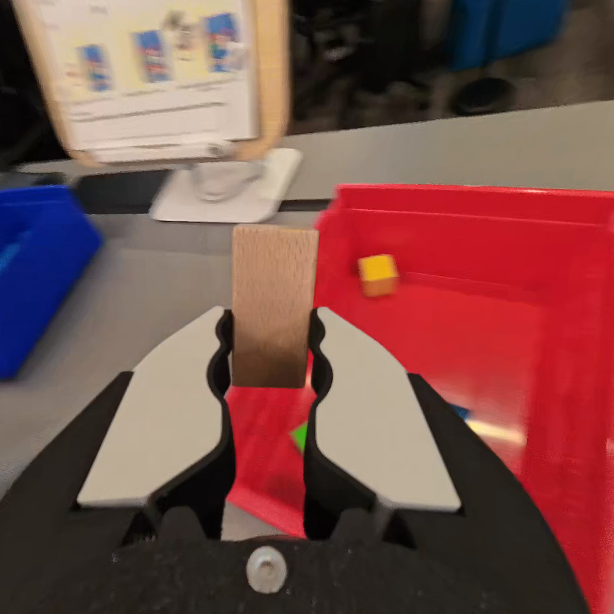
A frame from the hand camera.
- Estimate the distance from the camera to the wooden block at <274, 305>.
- 12.2cm
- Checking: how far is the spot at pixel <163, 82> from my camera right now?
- 37.8cm
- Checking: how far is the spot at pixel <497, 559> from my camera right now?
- 5.4cm
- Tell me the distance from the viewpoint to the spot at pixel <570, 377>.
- 24.1cm
